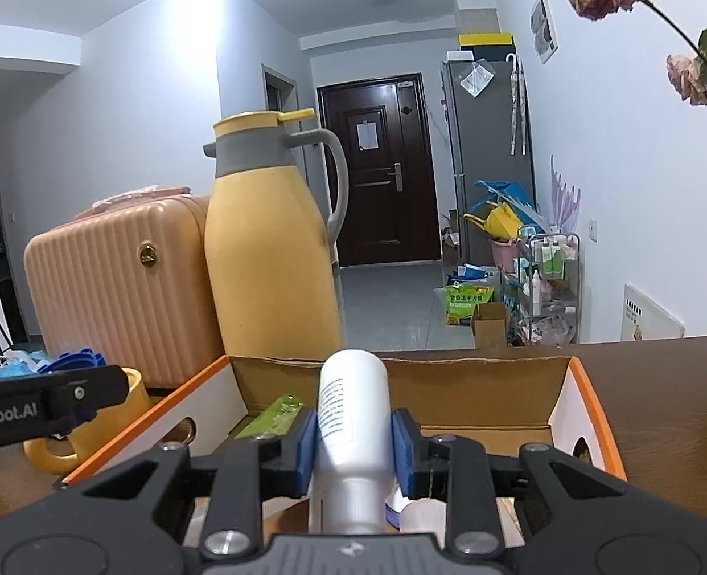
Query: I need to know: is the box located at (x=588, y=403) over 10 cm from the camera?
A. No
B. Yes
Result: B
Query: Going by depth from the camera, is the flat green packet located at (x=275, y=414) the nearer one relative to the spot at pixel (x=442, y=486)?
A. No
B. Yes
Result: A
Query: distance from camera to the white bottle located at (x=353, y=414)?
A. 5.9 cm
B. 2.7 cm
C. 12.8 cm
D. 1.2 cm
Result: C
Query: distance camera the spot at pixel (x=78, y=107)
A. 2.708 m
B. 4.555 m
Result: A
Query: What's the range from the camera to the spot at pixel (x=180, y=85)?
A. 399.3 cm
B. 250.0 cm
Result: B
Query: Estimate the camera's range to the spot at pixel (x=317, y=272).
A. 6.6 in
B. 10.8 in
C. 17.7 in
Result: C
